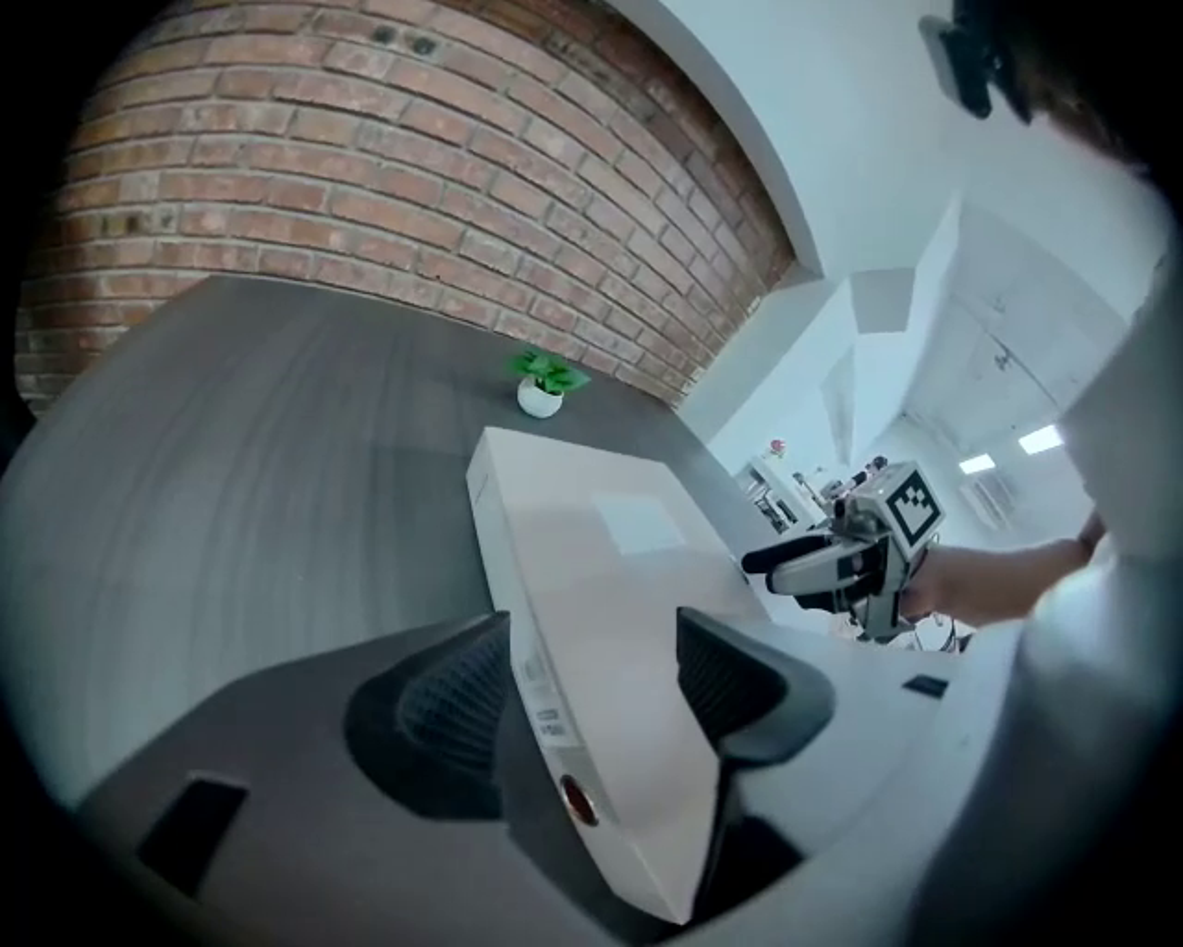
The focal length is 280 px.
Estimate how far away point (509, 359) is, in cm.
48.7
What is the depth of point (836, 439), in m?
2.496
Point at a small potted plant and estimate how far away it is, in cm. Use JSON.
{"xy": [548, 376], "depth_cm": 33.9}
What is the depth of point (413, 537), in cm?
17.6
